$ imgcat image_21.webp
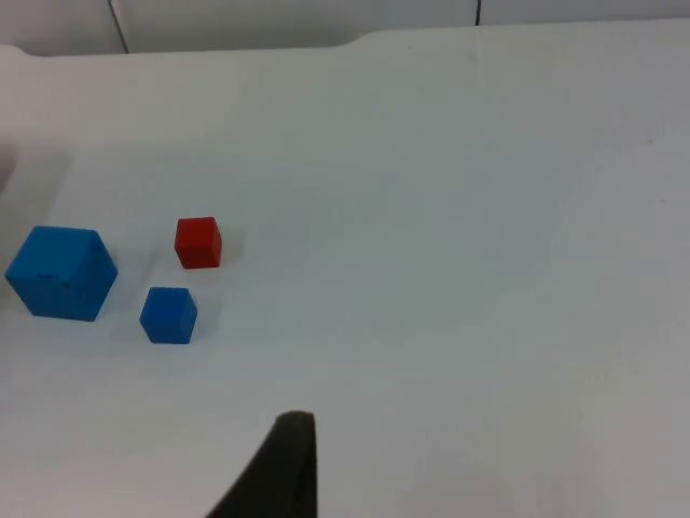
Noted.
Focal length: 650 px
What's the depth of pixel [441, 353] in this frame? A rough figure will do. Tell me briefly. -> Looks like 458mm.
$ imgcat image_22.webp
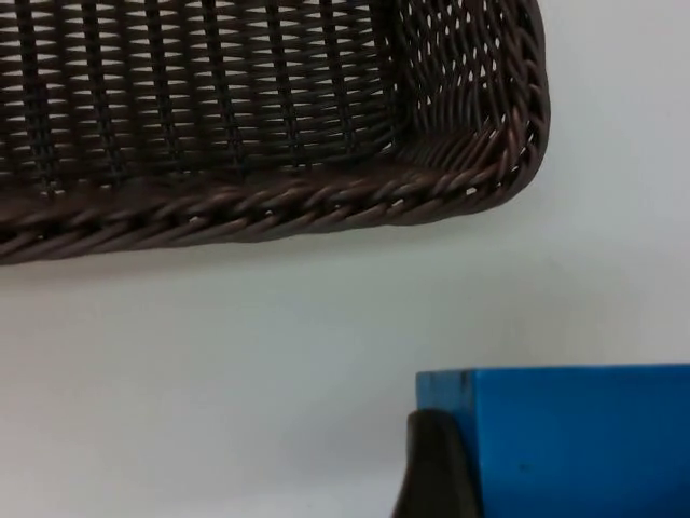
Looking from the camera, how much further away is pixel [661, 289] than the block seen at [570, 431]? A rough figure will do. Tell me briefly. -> About 286mm further away.
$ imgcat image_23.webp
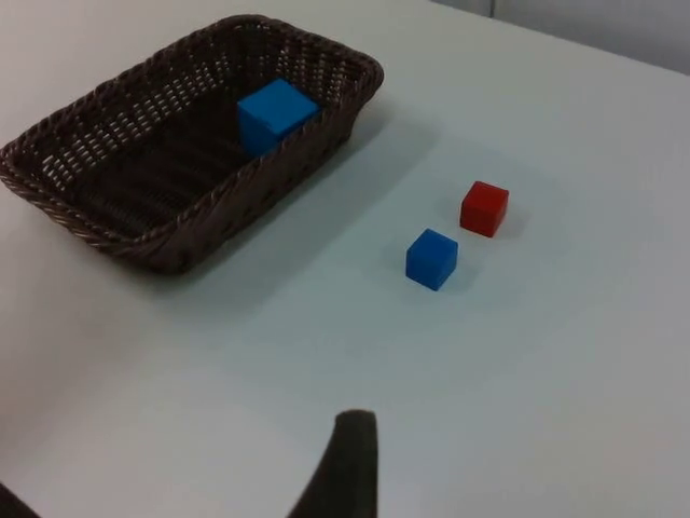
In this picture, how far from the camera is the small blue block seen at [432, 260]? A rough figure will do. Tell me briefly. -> Depth: 482mm.
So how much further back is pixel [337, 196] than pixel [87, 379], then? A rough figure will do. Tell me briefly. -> 116mm farther.
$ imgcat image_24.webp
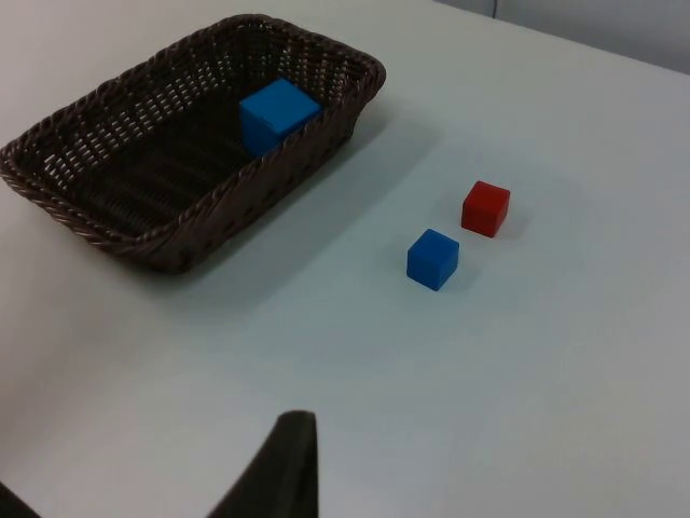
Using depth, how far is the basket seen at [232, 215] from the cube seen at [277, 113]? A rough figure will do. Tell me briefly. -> Around 99mm.
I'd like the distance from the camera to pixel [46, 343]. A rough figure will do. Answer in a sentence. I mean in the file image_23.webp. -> It's 476mm away.
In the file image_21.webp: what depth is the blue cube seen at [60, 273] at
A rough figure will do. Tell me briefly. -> Approximately 462mm.
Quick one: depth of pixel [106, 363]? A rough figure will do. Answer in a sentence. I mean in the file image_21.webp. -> The depth is 471mm.
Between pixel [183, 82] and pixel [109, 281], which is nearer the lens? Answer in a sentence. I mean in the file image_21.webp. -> Pixel [109, 281] is in front.
